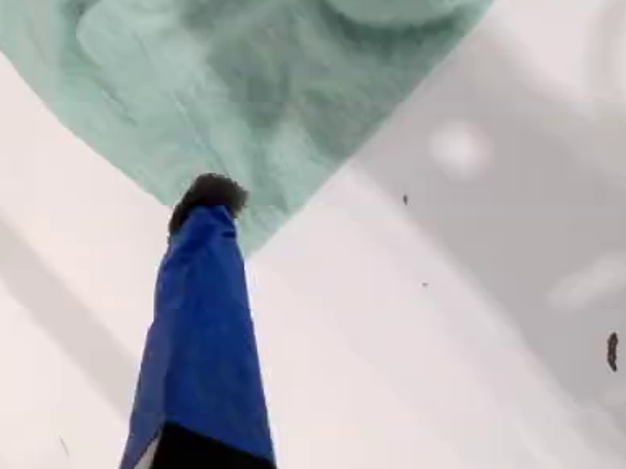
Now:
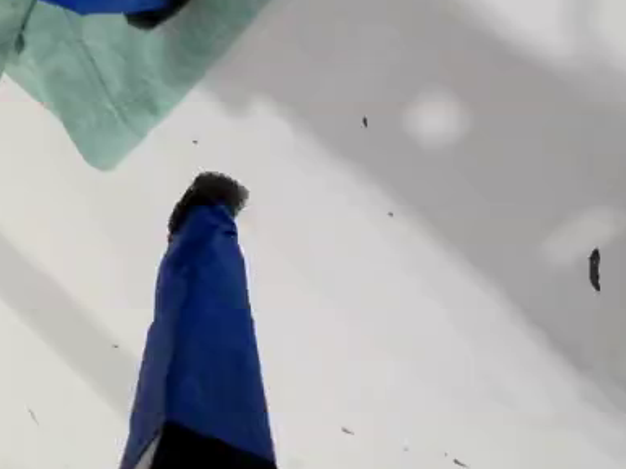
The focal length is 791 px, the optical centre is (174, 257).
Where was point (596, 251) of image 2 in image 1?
[614, 335]
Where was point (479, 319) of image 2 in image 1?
[502, 388]
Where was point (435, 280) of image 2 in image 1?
[463, 349]
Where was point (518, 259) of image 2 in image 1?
[542, 336]
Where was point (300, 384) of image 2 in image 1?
[327, 435]
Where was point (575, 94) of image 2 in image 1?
[602, 193]
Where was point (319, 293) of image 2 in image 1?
[352, 352]
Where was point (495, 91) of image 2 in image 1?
[529, 183]
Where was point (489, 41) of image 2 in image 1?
[525, 139]
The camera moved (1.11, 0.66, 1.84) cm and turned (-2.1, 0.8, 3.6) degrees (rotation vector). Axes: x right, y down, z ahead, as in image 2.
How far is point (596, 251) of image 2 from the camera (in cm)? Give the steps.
In image 1: (614, 335)
Lens distortion: small
Without the rotation = (614, 335) rotated by (2.1, -0.8, -3.6) degrees = (602, 278)
Parallax in y = 278 - 251 = 27 px
Pixels from centre = 278 - 257 = 21 px
Depth = (focal length * move down - pixels from centre * move ahead) / parallax = (791 * 0.66 - 21 * 1.84) / 27 = (522.06 - 38.64) / 27 = 483.42 / 27 = 17.9 cm
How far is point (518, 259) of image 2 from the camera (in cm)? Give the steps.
In image 1: (542, 336)
Lens distortion: small
Without the rotation = (542, 336) rotated by (2.1, -0.8, -3.6) degrees = (531, 284)
Parallax in y = 284 - 259 = 25 px
Pixels from centre = 284 - 257 = 27 px
Depth = (focal length * move down - pixels from centre * move ahead) / parallax = (791 * 0.66 - 27 * 1.84) / 25 = (522.06 - 49.68) / 25 = 472.38 / 25 = 18.9 cm
